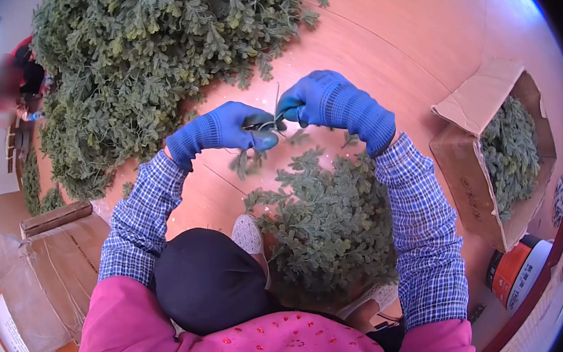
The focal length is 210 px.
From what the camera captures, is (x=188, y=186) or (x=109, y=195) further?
(x=109, y=195)

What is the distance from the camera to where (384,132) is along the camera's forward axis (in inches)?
8.19

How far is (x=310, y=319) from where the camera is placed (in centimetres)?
24.8

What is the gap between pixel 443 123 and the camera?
0.467 meters

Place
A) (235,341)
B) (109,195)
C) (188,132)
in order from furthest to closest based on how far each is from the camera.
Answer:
(109,195)
(188,132)
(235,341)

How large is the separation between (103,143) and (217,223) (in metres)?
0.473

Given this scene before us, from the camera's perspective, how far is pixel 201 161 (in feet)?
1.990

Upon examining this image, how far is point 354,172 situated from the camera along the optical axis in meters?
0.471

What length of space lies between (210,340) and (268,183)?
0.429 meters

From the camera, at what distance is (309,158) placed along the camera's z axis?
0.512 metres

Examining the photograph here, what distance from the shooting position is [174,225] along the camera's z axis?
2.113 feet

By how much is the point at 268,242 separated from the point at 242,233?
0.085 m

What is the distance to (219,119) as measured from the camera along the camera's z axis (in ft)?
0.902

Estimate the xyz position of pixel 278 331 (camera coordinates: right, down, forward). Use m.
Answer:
(0.000, 0.195, 0.214)

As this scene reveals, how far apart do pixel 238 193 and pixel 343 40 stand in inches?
21.19

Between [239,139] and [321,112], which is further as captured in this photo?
[239,139]

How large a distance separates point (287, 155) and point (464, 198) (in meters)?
0.499

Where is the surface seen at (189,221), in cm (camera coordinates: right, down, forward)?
(-29.8, 14.8, 63.6)

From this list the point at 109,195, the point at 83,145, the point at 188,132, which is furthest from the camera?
the point at 109,195

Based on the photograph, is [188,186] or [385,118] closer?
[385,118]

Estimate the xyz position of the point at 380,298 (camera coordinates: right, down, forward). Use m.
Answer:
(0.303, 0.354, 0.503)

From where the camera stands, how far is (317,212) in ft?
1.654

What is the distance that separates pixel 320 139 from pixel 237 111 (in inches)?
11.42
